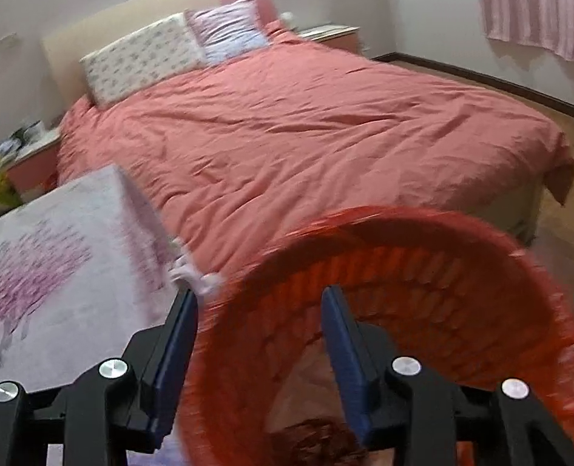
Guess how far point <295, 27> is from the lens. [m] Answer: 2.36
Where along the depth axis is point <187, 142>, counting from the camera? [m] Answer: 1.17
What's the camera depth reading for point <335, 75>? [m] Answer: 1.39
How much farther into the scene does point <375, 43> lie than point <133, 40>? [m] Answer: 0.94
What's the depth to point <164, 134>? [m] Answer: 1.29
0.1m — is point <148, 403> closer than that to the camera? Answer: Yes.
